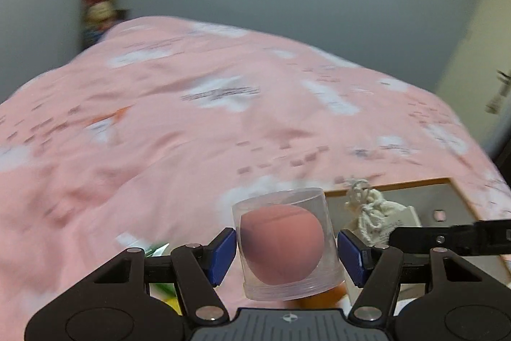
Would a person carrying the pink sponge over to the box at (x=431, y=195) have to move it toward the right or the left side of the photo?

right

depth check: moving the box at (x=431, y=195) to the pink sponge, does it go closer to the camera or farther from it?

closer

With an aperture of 0.8 inches, is the gripper too narrow for the pink sponge? Answer yes or no.

yes

